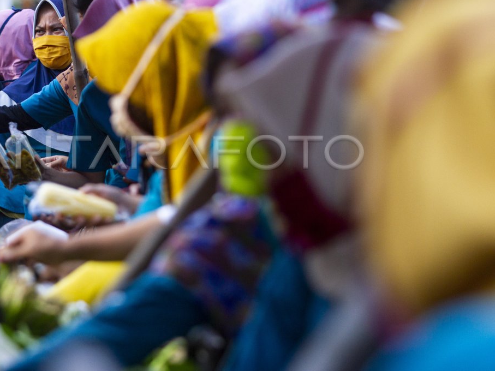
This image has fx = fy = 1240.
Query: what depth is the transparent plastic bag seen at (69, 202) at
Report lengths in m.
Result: I'd say 2.91 m.
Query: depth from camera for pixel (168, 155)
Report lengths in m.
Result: Roughly 2.92 m.
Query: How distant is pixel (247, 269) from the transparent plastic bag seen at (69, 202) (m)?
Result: Best guess: 0.64 m.
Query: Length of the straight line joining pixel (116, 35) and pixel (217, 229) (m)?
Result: It comes to 0.63 m.
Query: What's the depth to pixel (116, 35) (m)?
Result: 2.85 m or so.
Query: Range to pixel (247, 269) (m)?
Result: The camera is 2.41 m from pixel (247, 269).
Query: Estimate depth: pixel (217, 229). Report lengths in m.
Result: Looks like 2.43 m.
